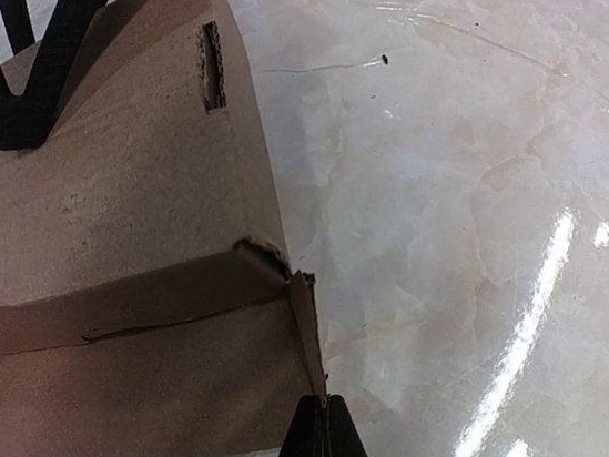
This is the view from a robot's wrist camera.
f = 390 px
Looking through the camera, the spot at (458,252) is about 117 mm away.
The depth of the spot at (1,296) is 79 mm.
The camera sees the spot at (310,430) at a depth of 76 mm.
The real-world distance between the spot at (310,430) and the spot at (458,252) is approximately 72 mm.
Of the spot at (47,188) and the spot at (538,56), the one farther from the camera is the spot at (538,56).
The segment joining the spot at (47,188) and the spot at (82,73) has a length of 35 mm.
